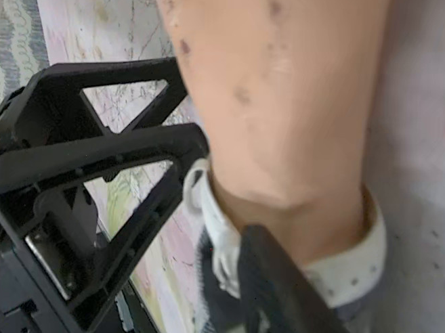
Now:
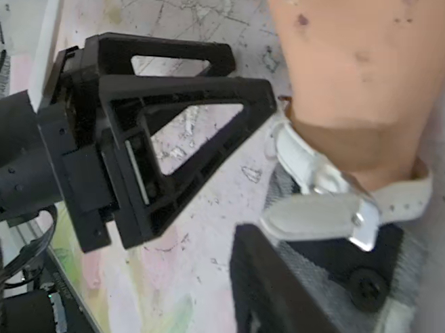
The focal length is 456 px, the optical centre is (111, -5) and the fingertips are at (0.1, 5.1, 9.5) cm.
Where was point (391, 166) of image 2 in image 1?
[324, 231]
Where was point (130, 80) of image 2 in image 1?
[27, 160]
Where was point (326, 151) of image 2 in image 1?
[242, 222]
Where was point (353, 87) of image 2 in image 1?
[242, 138]
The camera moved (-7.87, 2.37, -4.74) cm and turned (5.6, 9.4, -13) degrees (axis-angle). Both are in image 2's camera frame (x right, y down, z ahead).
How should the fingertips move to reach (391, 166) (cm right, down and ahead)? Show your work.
Same point in image 1: (324, 231)
Lens distortion: small
Without the rotation = (324, 231) rotated by (-5.6, -9.4, 13) degrees = (187, 311)
Parallax in x = 187 - 391 = -204 px
Pixels from centre = 187 - 111 = 76 px
Depth = (focal length * move right - pixels from centre * move ahead) / parallax = (456 * (-7.87) - 76 * (-4.74)) / (-204) = (-3588.72 - (-360.24)) / (-204) = -3228.48 / (-204) = 15.8 cm
Right of the camera: about 9.7 cm
Down from the camera: about 5.6 cm
Offset = (right, down, depth) - fingertips = (9.7, 5.6, 15.8) - (0.1, 5.1, 9.5) = (9.6, 0.5, 6.3) cm
Between the fingers? no
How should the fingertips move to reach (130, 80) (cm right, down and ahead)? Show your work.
Same point in image 1: (27, 160)
Lens distortion: small
Without the rotation = (27, 160) rotated by (-5.6, -9.4, 13) degrees = (-103, 188)
Parallax in x = -103 - 130 = -233 px
Pixels from centre = -103 - 111 = -214 px
Depth = (focal length * move right - pixels from centre * move ahead) / parallax = (456 * (-7.87) - (-214) * (-4.74)) / (-233) = (-3588.72 - 1014.36) / (-233) = -4603.08 / (-233) = 19.8 cm
Right of the camera: about 0.8 cm
Down from the camera: about 3.4 cm
Offset = (right, down, depth) - fingertips = (0.8, 3.4, 19.8) - (0.1, 5.1, 9.5) = (0.7, -1.7, 10.3) cm
Between the fingers? no
